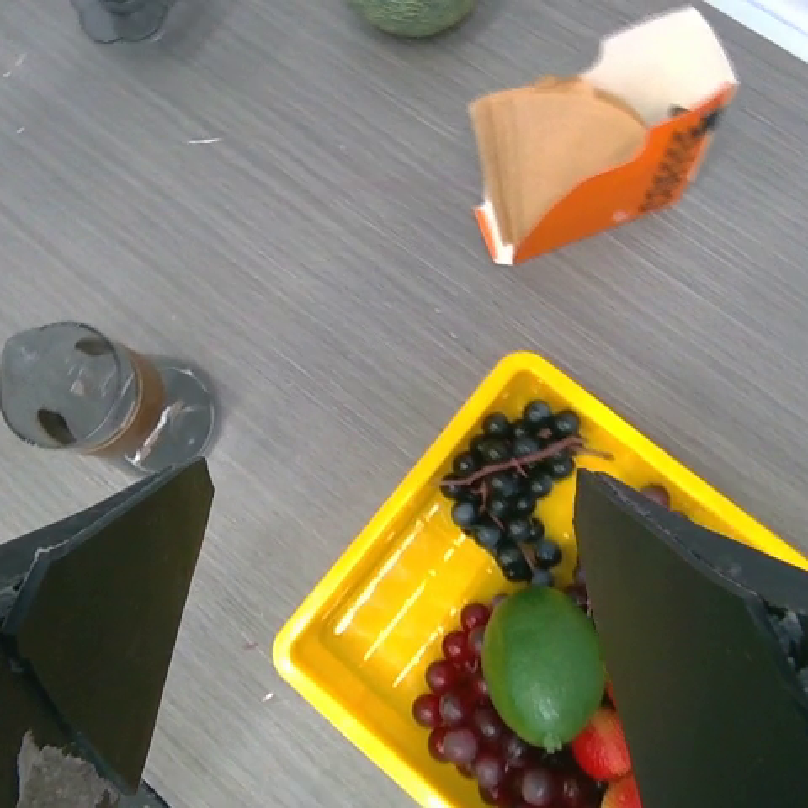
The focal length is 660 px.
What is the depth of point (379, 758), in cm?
37.4
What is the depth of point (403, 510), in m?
0.401
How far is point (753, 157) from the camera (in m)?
0.482
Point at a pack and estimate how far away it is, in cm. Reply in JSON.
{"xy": [600, 152], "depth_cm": 43.2}
